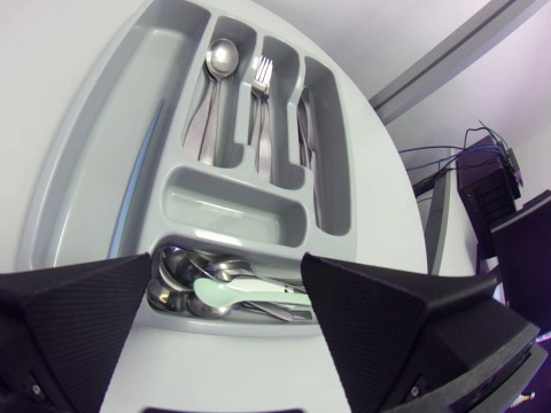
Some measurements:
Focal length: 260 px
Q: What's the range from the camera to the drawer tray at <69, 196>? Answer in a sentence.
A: The z-distance from the camera to the drawer tray at <69, 196> is 15.9 cm.
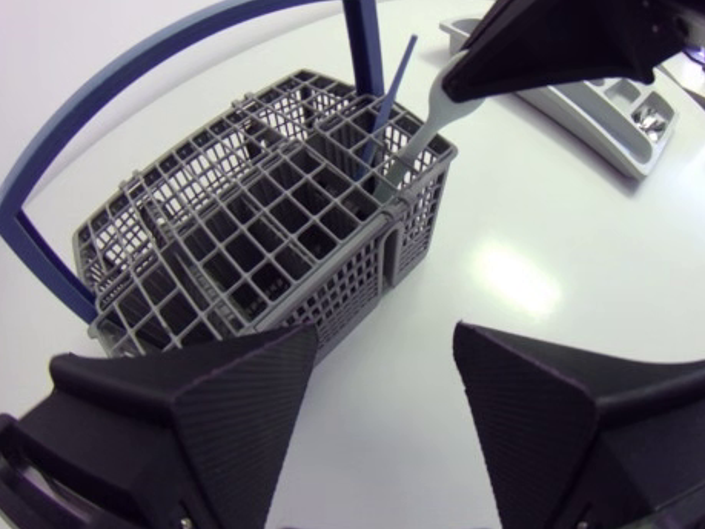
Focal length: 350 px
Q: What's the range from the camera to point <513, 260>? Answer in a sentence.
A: The z-distance from the camera to point <513, 260> is 28.4 cm.
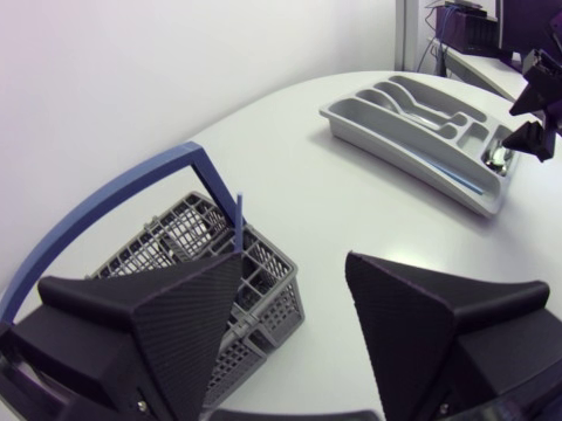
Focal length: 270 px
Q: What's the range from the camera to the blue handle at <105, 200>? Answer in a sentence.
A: The z-distance from the camera to the blue handle at <105, 200> is 12.3 cm.
